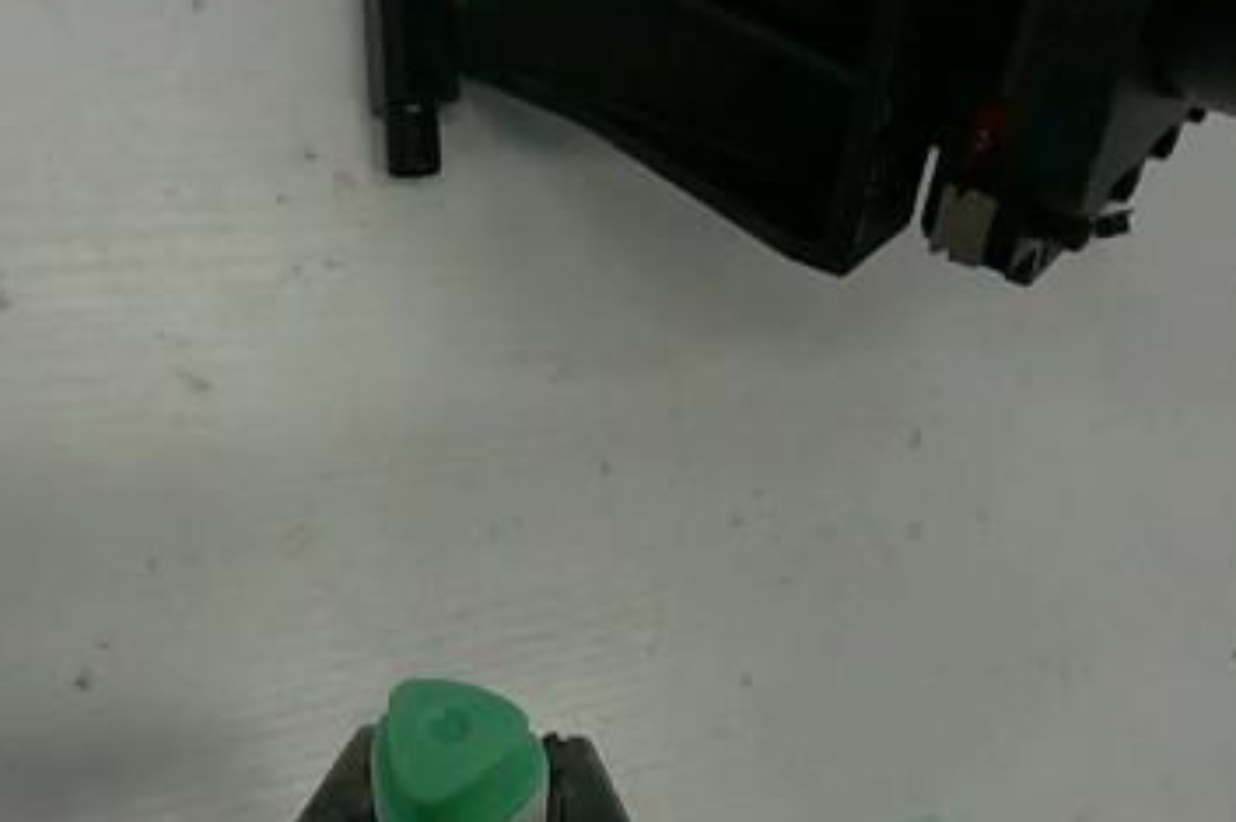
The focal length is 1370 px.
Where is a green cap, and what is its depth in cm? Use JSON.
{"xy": [460, 760], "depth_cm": 9.6}
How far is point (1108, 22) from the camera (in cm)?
14.0
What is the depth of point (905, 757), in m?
0.276
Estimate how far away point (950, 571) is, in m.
0.278
